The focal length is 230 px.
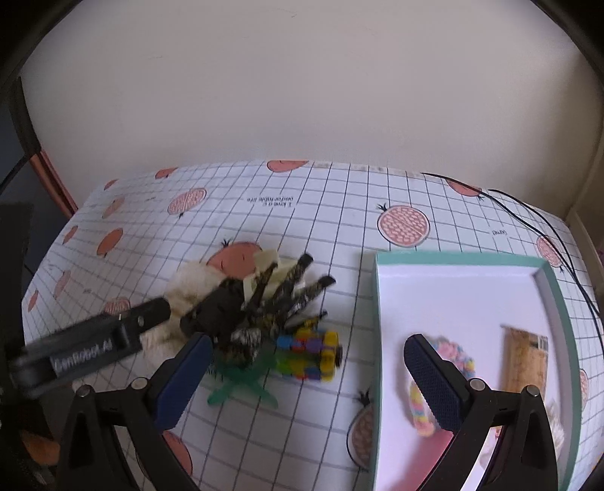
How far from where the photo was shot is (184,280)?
7.57 inches

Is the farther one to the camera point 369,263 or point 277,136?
point 277,136

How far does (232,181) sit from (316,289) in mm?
260

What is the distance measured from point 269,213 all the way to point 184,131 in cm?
36.2

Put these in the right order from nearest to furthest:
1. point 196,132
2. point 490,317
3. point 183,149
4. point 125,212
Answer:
point 490,317 → point 125,212 → point 196,132 → point 183,149

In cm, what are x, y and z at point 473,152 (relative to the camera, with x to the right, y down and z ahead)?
(30.2, -20.4, 30.0)

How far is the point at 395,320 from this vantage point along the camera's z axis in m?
0.183

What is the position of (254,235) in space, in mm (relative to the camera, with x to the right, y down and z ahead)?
(-60, -35, 263)

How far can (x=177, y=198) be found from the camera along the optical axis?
344 mm

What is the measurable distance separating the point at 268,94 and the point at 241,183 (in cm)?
18.0

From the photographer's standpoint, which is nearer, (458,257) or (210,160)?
(458,257)

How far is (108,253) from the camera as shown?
290mm

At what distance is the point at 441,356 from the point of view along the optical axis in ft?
0.467

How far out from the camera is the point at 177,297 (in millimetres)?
186

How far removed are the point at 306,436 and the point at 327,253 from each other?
0.171 m

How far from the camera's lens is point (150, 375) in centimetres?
17.1

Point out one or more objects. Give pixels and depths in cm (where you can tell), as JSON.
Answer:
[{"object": "block toy", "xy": [310, 355], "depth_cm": 14.7}, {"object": "bench", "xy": [340, 212], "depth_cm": 27.2}, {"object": "spider toy", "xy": [257, 306], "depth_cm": 16.8}, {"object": "flat packet", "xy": [525, 363]}, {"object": "beaded bracelet", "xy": [419, 408]}, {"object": "wall", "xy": [302, 94], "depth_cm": 31.9}]

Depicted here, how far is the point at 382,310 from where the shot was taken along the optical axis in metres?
0.190
